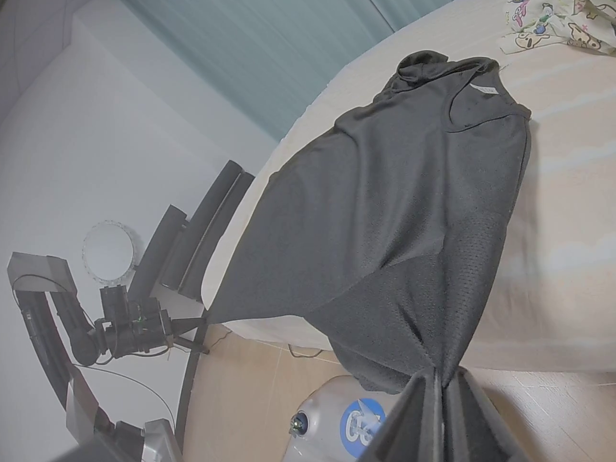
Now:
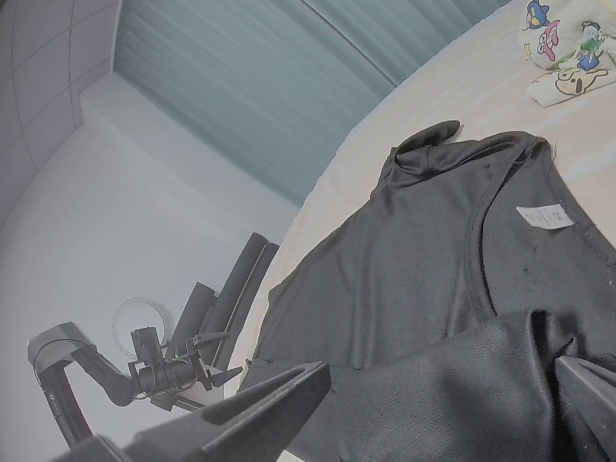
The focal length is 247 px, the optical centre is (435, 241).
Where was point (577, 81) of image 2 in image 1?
[529, 39]
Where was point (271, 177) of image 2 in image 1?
[254, 106]
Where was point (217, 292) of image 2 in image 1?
[189, 216]
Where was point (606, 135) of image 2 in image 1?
[534, 68]
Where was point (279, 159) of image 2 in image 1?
[265, 88]
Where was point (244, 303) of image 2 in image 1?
[215, 228]
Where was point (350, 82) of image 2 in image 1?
[350, 21]
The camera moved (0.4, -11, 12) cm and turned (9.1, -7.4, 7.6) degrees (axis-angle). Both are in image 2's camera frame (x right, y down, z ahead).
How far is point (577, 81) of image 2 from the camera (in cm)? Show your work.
Same point in image 1: (529, 39)
Lens distortion: too large to triangulate
Depth ≈ 18.2 cm
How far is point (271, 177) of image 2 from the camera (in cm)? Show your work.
Same point in image 1: (254, 106)
Lens distortion: too large to triangulate
Depth ≈ 206.1 cm
